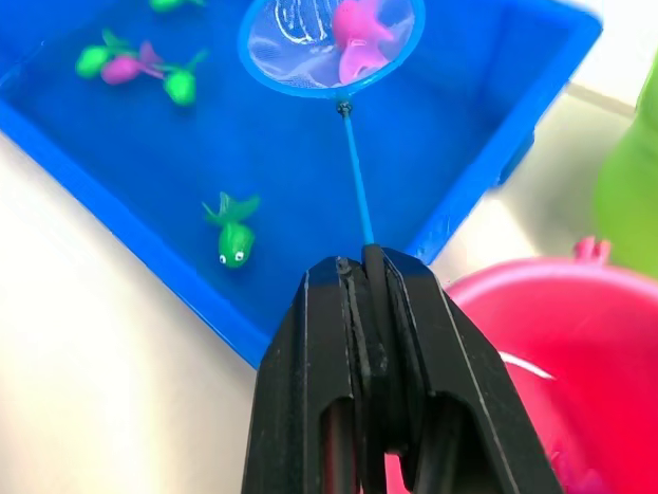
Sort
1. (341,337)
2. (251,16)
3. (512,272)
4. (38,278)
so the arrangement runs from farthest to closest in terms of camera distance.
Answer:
1. (38,278)
2. (251,16)
3. (512,272)
4. (341,337)

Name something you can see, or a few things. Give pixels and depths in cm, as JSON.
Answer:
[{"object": "pink toy fish", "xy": [359, 38], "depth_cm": 16.8}]

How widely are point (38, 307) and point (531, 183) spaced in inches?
11.47

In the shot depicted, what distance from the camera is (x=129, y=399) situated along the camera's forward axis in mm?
217

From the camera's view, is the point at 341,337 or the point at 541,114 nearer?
the point at 341,337

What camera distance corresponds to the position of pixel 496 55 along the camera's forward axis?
209 millimetres

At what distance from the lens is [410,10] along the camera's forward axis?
0.161m

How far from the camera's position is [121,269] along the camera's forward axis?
0.804 feet

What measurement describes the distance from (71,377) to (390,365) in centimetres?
22.8

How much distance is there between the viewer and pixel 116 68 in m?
0.265

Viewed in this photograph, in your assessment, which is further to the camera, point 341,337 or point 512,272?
point 512,272

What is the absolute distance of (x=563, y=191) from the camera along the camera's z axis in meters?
0.216

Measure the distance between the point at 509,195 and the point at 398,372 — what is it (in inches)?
7.31

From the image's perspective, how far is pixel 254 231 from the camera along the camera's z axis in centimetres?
22.9

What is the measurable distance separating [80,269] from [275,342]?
0.764 feet

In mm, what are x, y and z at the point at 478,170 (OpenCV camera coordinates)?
(60, -30, 164)

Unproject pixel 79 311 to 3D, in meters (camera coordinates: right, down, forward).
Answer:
(-0.145, 0.038, 0.240)

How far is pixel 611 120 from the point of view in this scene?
0.745ft
